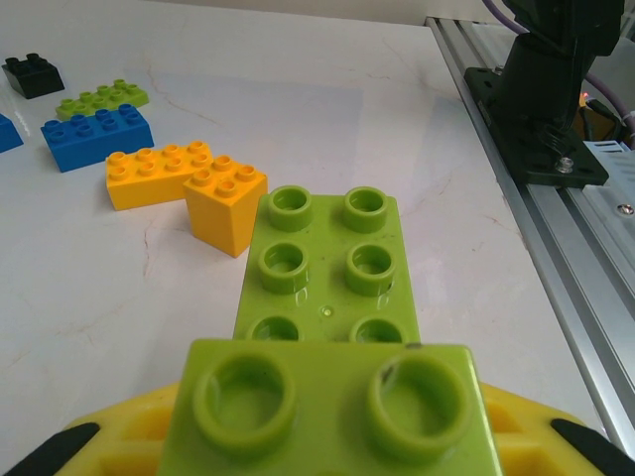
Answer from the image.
Q1. If a gradient fades the image to black at its top edge, which of the chunky lime green plastic block @ (265, 409) or the green brick @ (122, 93) would be dimmed more?
A1. The green brick.

Q2. Suppose a robot drags the green brick @ (122, 93) a little to the right. Relative to the image, is that toward the centre or away from the centre?
A2. Toward the centre.

Q3. Should someone push the green brick @ (122, 93) rightward, as the camera sees it, to bring it within the gripper's reach?
A3. Yes.

Q4. Sweeping a ruler's edge bottom-to-top across the picture, which object does it meet first, the green brick @ (122, 93) or the chunky lime green plastic block @ (265, 409)?
A4. The chunky lime green plastic block.

